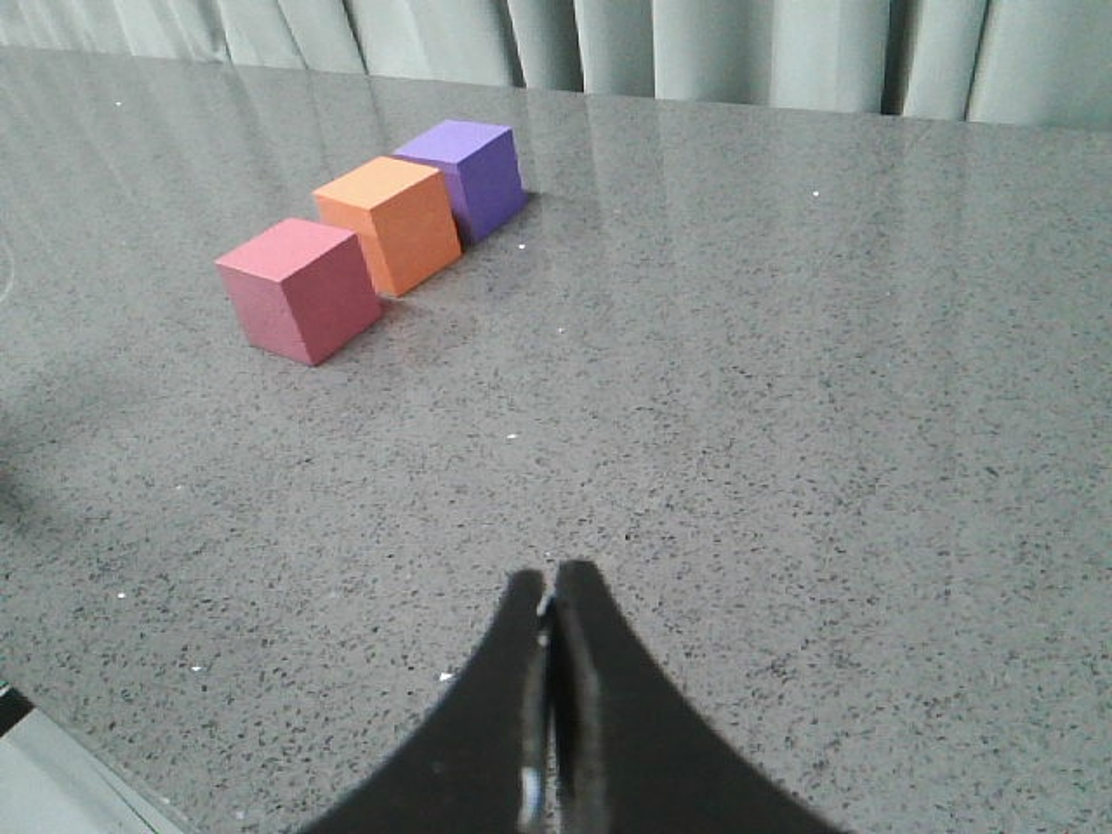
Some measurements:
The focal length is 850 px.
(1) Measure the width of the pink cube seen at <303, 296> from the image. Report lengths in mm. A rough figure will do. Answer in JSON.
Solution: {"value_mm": 83}
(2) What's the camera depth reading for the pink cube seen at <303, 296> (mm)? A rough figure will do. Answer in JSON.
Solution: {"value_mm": 480}
